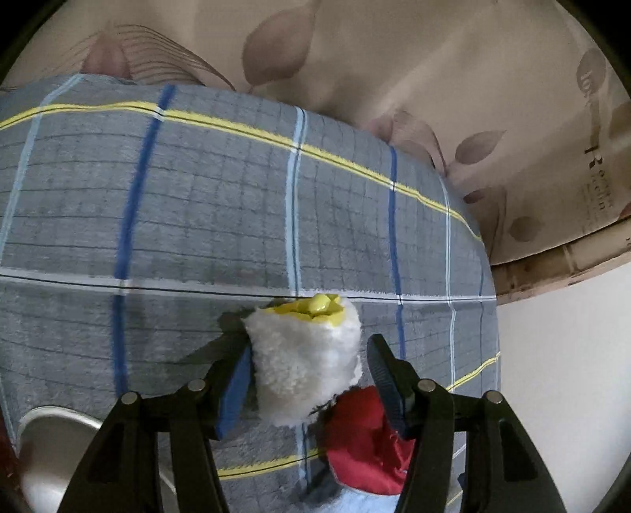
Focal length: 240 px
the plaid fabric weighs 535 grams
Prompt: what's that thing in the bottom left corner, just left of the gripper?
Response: It looks like part of a shiny silver metal bowl or dish with a rounded rim.

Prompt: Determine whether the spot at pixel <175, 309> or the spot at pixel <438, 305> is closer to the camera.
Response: the spot at pixel <175, 309>

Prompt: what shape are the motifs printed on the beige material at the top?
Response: They're mostly leaf-shaped, rounded ovals with pointed tips.

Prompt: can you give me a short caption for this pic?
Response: A black robot gripper reaches toward a fluffy white object on a checked fabric surface.

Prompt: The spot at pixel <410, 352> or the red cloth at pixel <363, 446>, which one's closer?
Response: the red cloth at pixel <363, 446>

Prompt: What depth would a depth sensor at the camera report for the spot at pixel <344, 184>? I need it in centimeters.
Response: 18.6 cm

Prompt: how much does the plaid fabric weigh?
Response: It weighs 535 grams.

